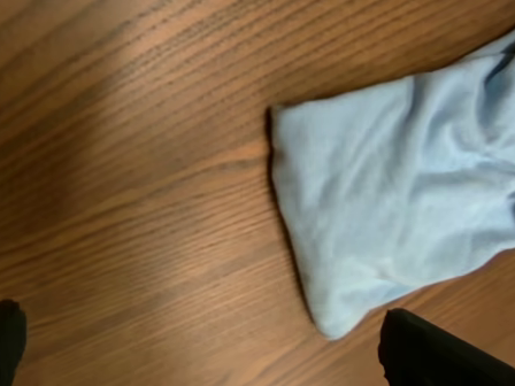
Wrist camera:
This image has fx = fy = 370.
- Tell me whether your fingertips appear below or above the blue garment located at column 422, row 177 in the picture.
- below
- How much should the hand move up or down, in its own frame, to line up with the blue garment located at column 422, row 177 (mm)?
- down: 32 millimetres
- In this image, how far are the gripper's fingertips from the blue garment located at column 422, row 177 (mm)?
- approx. 221 millimetres
